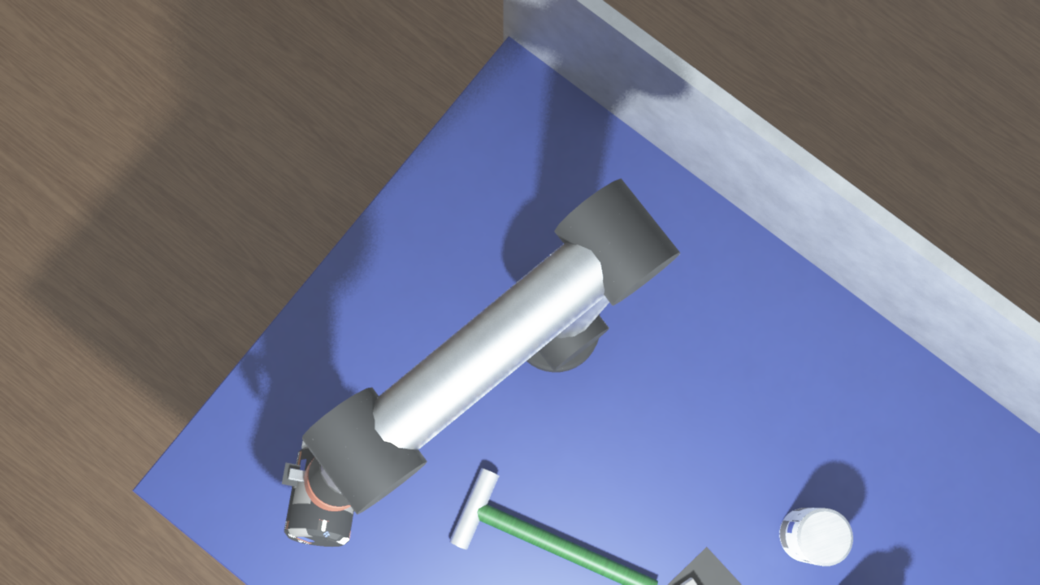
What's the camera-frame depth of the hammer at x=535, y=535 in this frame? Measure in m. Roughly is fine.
About 1.7 meters
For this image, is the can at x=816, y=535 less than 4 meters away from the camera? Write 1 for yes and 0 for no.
1
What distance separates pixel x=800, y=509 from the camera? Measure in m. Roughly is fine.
About 1.7 meters
